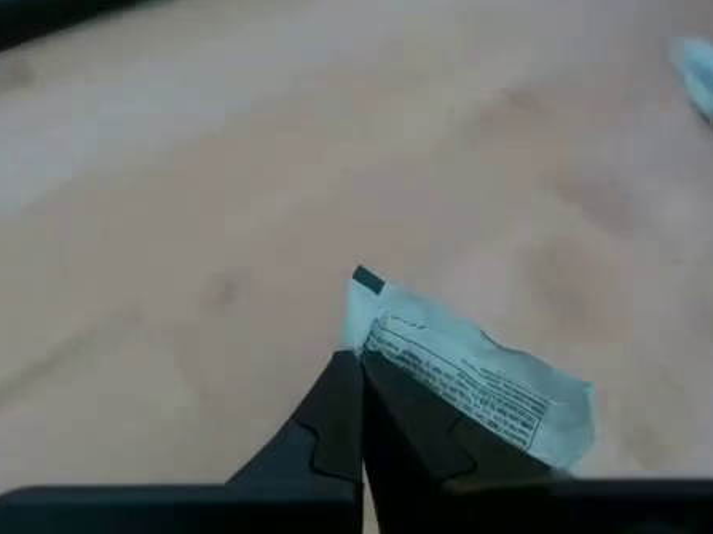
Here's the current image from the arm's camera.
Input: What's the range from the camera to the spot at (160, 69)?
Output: About 19.9 centimeters.
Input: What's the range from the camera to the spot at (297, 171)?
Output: About 19.3 centimeters.
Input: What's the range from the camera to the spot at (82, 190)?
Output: About 16.6 centimeters.
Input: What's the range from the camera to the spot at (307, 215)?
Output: About 18.5 centimeters.
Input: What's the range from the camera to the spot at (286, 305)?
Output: About 16.7 centimeters.
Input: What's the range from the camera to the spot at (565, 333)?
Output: About 18.9 centimeters.
